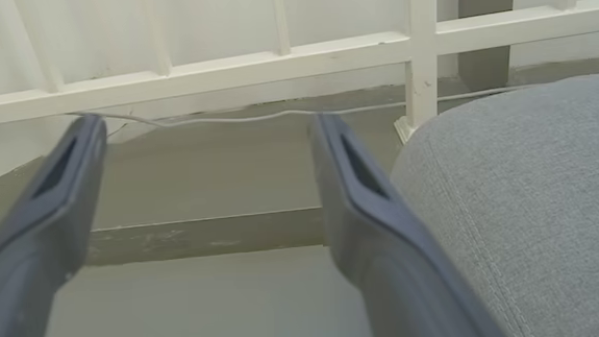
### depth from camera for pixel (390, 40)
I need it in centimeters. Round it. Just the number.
77

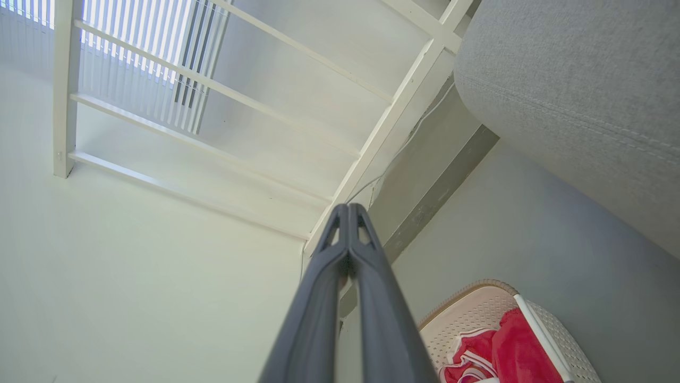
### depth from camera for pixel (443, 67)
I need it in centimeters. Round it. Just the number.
87

